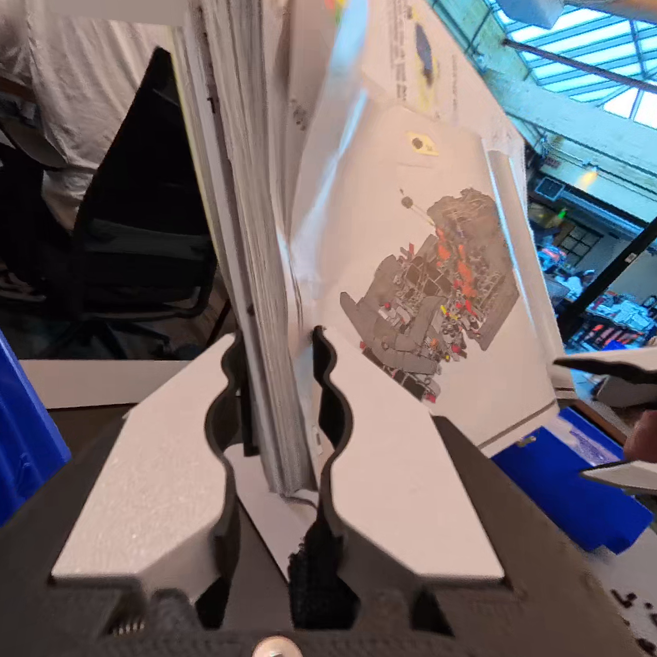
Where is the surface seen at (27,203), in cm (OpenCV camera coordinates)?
(-78.2, -31.8, 103.7)

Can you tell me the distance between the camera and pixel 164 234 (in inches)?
45.04

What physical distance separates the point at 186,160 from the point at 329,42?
3.119 feet

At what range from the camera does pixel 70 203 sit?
103.4 centimetres

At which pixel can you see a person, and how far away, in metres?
(63, 41), 0.923 metres

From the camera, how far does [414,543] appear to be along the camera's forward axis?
2.57 inches

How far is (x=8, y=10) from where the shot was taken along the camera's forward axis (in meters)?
0.890

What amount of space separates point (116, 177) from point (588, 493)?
1.058 m

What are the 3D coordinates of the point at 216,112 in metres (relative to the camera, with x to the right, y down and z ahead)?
(-0.035, -0.065, 0.133)

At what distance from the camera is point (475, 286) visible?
26.9cm

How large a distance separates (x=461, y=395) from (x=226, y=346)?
0.493ft

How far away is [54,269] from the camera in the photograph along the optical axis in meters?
1.071

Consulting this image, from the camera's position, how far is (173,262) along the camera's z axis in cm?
122.6

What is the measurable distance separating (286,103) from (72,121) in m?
1.104

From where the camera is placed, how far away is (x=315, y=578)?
29.3cm

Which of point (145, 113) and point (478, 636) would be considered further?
point (145, 113)

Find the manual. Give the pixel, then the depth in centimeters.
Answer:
[423, 224], 24.5 centimeters
